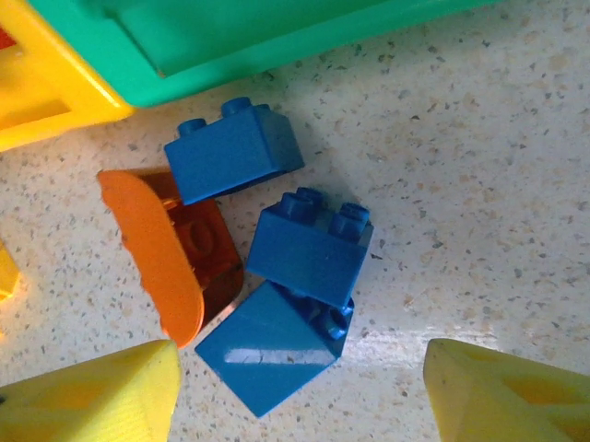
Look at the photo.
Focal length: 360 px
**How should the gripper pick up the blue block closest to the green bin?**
Grip it gently across two opposite flat sides, keeping clear of the bin's edge.

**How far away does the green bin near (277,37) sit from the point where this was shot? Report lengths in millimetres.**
87 millimeters

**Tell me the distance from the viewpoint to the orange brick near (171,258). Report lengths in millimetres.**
113 millimeters

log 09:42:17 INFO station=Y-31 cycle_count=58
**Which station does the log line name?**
Y-31

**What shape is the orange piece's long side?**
It is a long strip with rounded ends.

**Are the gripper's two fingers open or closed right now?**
Open, spread apart

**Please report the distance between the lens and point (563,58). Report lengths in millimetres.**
101 millimeters

